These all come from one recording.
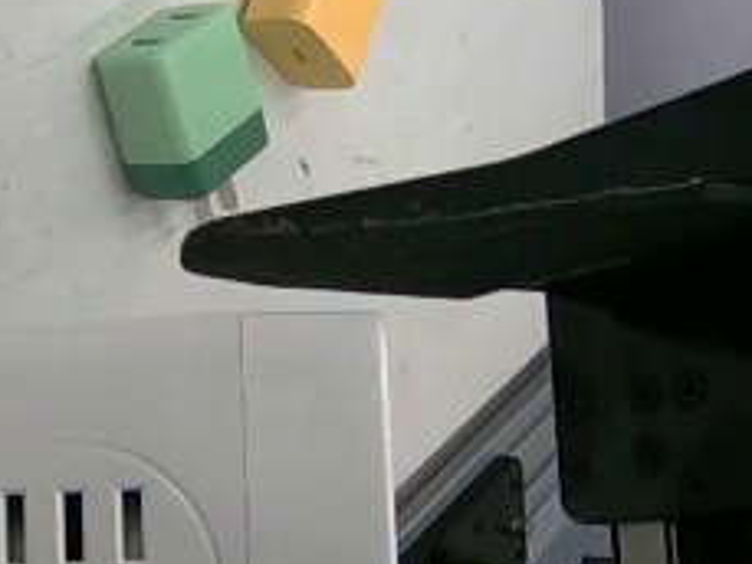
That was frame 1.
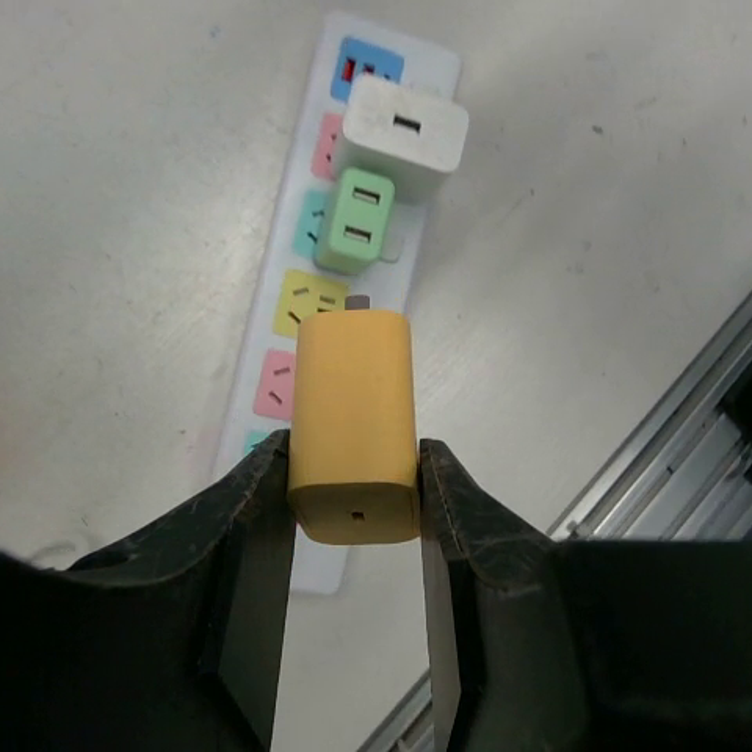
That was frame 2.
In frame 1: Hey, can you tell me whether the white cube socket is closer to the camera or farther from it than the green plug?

closer

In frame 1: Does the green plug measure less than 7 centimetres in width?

Yes

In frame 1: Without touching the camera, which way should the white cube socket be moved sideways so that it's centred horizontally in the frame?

right

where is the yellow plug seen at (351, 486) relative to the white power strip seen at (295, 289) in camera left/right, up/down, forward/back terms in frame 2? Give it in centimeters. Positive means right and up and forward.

(3.8, -6.8, -19.2)

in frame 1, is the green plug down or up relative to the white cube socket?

up

